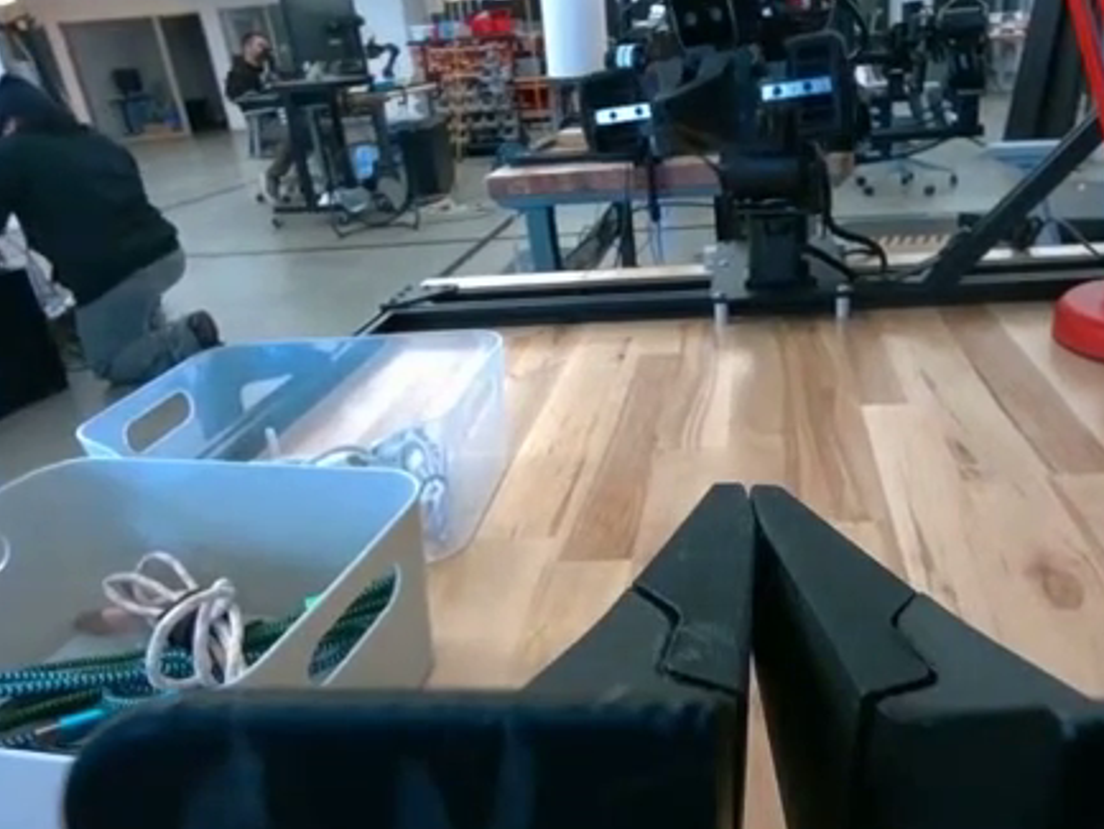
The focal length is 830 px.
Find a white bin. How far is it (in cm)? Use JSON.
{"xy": [302, 401], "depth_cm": 57.3}
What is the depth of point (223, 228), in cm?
508.1
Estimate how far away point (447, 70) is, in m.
4.943
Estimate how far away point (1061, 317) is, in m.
0.635
